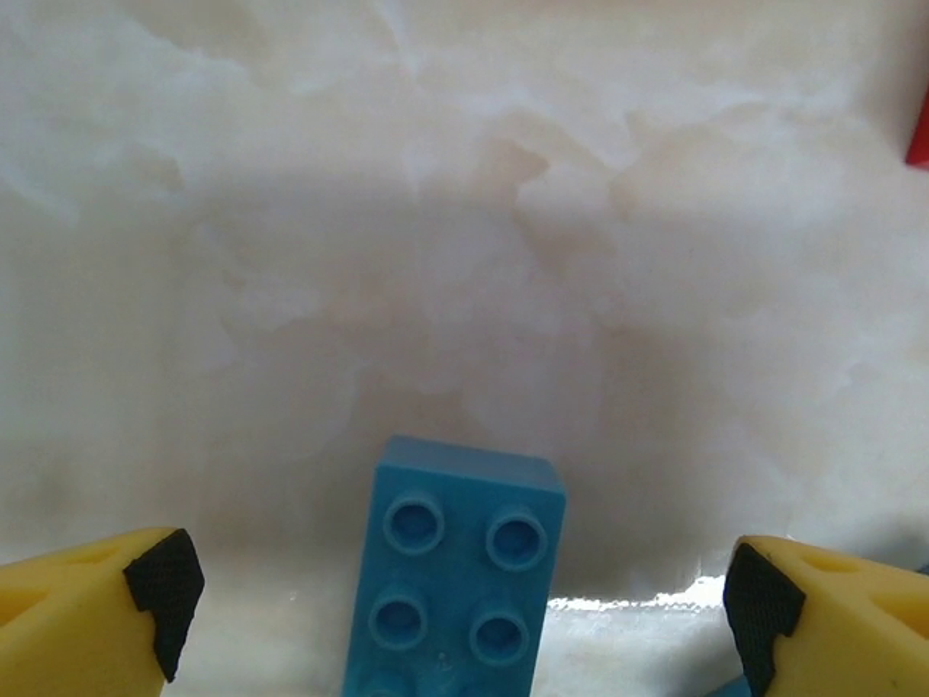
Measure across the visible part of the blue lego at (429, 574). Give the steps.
Physical span ≈ 3.1 cm
Edges: (361, 564), (548, 594)
Apparent span = √((548 − 361)² + (594 − 564)²) = 189 px
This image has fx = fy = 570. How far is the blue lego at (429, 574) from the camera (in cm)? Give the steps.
Depth = focal length × physical span ÷ apparent span = 570 × 3.1 ÷ 189 = 9.3 cm
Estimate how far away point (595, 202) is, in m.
0.11
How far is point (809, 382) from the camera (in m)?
0.11
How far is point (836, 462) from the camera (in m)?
0.11
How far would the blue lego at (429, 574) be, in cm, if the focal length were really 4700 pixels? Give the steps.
Depth = focal length × physical span ÷ apparent span = 4700 × 3.1 ÷ 189 = 77.1 cm
